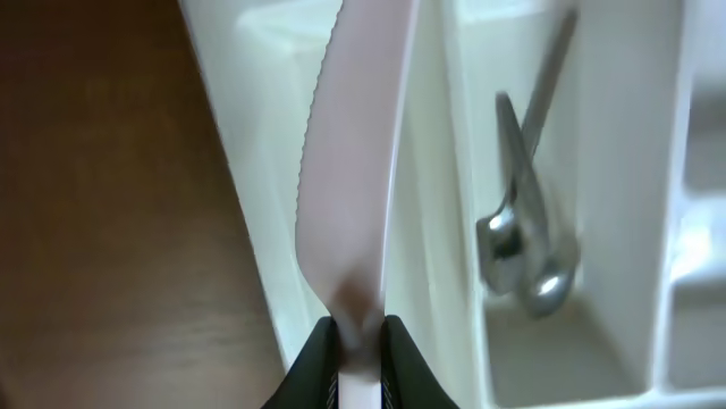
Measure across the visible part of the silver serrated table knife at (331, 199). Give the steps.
True size ≈ 2.0 cm
Edge pixels: (298, 196), (389, 205)
Size in the image = √((389 − 298)² + (205 − 196)²) = 91 px
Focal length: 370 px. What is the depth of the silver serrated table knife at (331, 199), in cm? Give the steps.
Depth = focal length × true size ÷ size in the image = 370 × 2.0 ÷ 91 = 8.1 cm
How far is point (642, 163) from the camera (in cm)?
15.3
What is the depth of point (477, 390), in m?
0.192
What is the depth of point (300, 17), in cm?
14.4
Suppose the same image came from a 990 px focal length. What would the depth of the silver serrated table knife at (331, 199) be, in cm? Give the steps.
Depth = focal length × true size ÷ size in the image = 990 × 2.0 ÷ 91 = 21.8 cm
